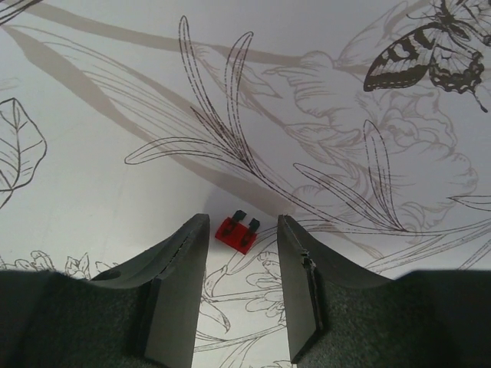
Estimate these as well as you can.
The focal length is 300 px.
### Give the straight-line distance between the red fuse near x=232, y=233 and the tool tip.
8 mm

